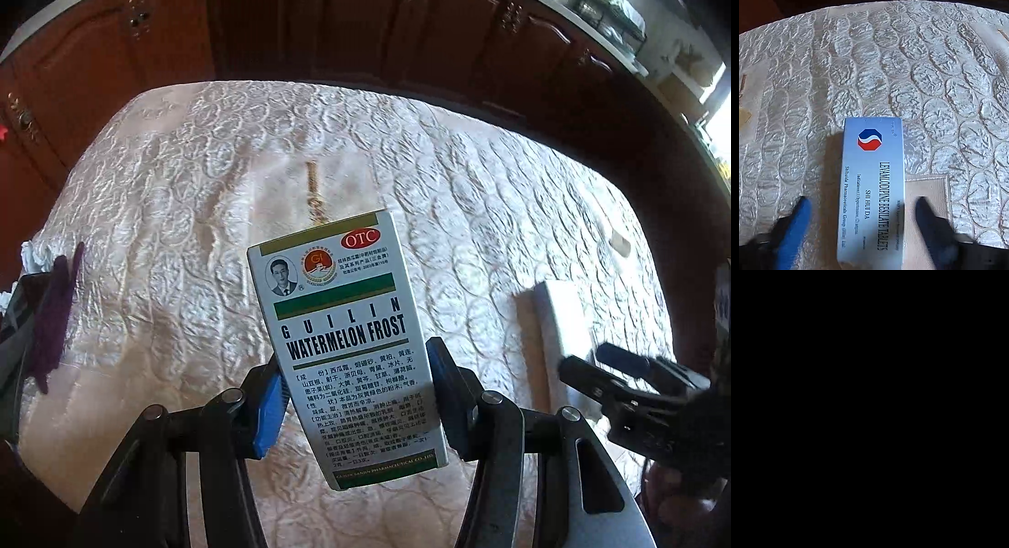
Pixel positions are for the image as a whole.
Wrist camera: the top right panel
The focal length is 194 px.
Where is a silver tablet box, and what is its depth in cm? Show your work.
Position in the image: (871, 195)
Endpoints: (839, 202), (904, 203)
Apparent span = √((904 - 839)² + (203 - 202)²) = 65 px
Real span ≈ 4.1 cm
Distance from the camera = focal length · real span / apparent span = 194 · 4.1 / 65 = 12.2 cm
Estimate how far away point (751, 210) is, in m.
0.169
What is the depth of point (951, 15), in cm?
19.4
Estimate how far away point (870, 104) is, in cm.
17.5
